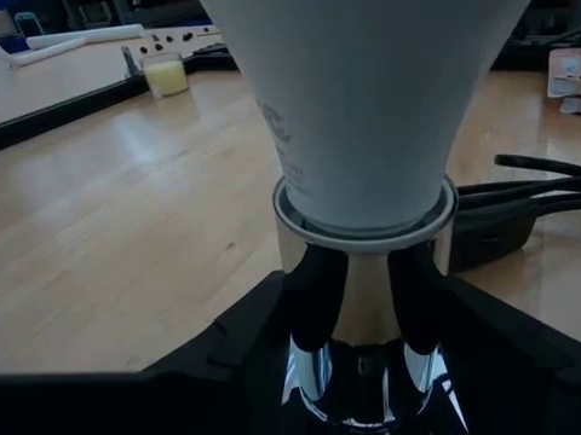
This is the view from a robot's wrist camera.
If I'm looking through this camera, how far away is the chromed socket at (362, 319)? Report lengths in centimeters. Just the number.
8
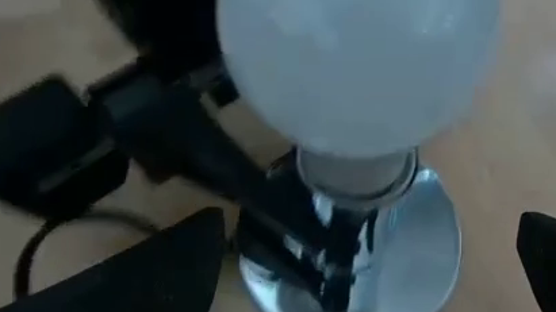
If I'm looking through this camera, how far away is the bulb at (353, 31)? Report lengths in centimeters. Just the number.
8
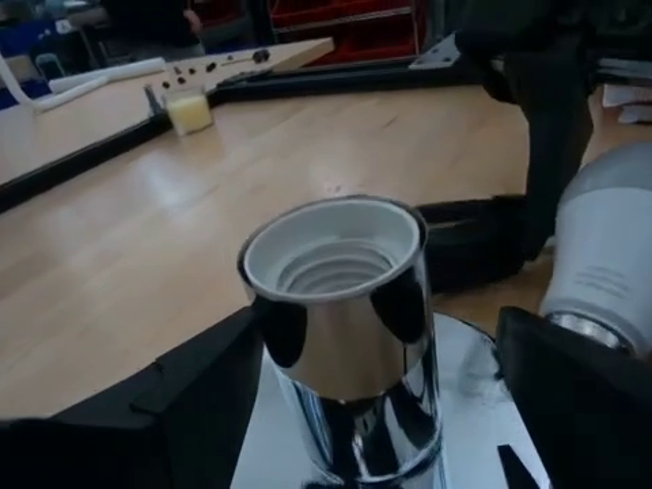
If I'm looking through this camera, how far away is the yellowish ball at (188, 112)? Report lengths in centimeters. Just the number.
50
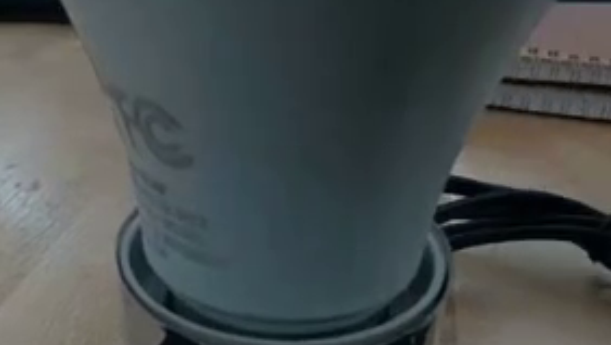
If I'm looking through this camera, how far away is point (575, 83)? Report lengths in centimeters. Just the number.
34
